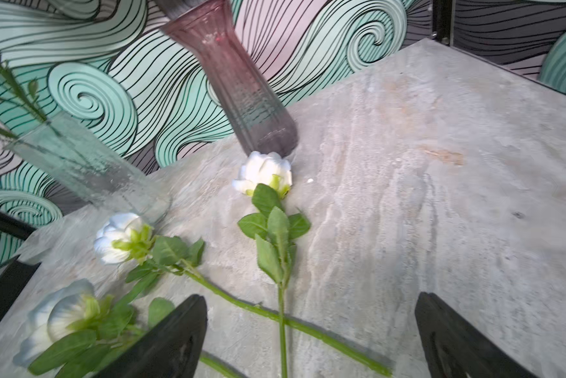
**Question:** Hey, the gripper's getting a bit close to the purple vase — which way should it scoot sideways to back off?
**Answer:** right

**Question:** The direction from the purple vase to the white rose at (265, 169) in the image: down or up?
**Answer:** down

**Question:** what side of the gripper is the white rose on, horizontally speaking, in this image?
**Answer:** left

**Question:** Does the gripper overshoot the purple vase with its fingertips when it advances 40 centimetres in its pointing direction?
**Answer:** yes

